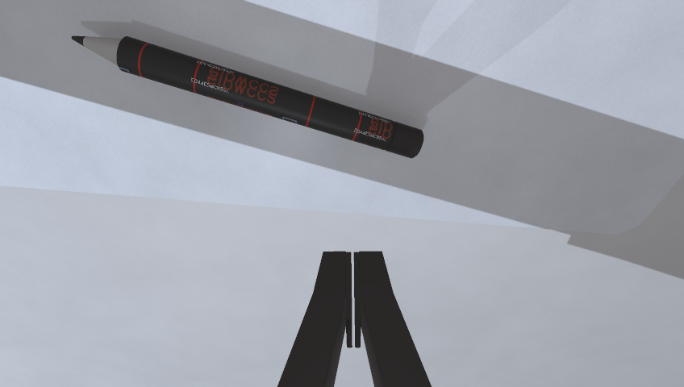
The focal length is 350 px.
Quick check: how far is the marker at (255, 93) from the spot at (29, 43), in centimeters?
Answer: Best guess: 8.8cm.
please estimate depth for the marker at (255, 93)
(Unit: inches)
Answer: 5.0in, roughly.
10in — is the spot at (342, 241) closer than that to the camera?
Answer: Yes
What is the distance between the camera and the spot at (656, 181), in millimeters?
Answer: Somewhere near 159mm.
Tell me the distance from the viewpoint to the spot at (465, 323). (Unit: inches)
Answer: That's 9.4in.
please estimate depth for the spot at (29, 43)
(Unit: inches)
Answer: Roughly 5.2in.
